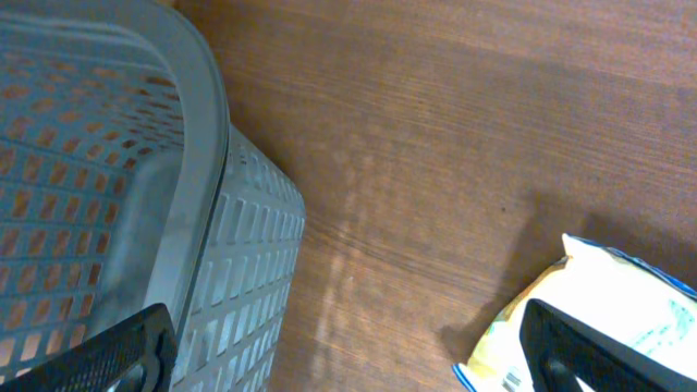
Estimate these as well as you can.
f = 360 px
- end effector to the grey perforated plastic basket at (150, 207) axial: 31.5 cm.
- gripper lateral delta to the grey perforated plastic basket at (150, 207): 24.8 cm left.
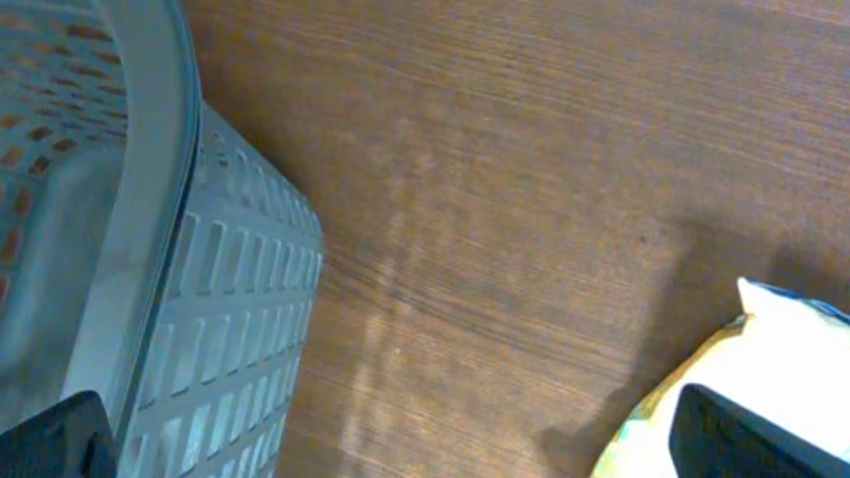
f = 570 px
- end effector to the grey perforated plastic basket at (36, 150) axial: 32.4 cm.
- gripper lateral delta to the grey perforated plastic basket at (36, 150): 26.5 cm left.
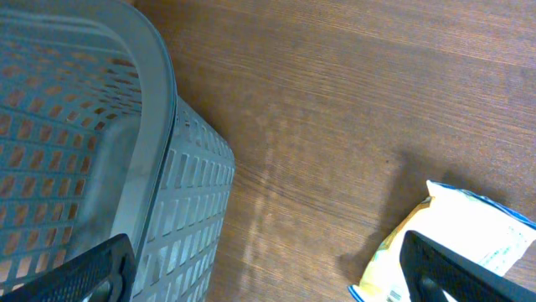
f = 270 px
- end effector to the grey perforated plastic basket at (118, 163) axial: 31.2 cm.
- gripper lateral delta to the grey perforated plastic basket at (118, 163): 24.4 cm left.
